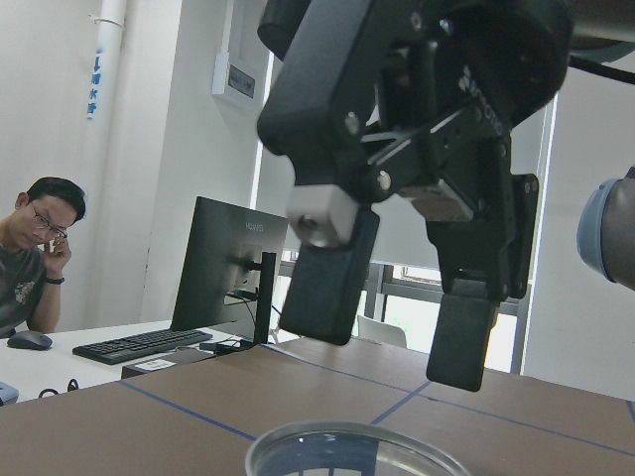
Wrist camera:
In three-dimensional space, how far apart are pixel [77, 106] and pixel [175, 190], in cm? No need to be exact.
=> approx. 71 centimeters
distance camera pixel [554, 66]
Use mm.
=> approx. 191 millimeters
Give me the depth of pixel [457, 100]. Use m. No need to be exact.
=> approx. 0.19 meters
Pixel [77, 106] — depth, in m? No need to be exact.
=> approx. 2.48 meters
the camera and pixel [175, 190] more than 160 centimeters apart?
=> yes
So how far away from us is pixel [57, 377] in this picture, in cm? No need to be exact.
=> approx. 102 centimeters
